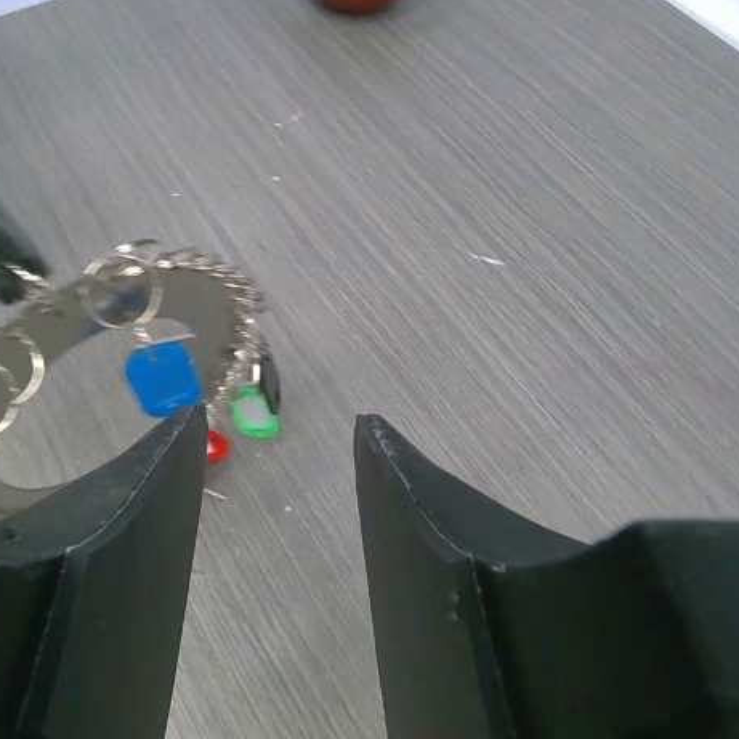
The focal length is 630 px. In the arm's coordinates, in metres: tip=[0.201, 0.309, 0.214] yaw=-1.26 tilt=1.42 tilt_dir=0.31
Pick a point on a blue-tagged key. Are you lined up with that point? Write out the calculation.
Blue-tagged key: pixel (162, 377)
Where the gripper would land, going straight down: (282, 591)
Gap right in the image ≈ -0.041 m
Gap up in the image ≈ 0.040 m
Image right, in the arm's axes = (cos(yaw), sin(yaw)) = (cos(-1.26), sin(-1.26)) = (0.306, -0.952)
Image up, in the arm's axes = (-sin(yaw), cos(yaw)) = (0.952, 0.306)
Move = gap right × image right + gap up × image up = -0.041 × (0.306, -0.952) + 0.040 × (0.952, 0.306) = (0.026, 0.051) m
New position = tip + move = (0.201, 0.309) + (0.026, 0.051) = (0.227, 0.360) m
Distance to move = √(0.026² + 0.051²) = 0.057 m
Lined up (within 0.02 m)? 0.057 ≥ 0.02, so no
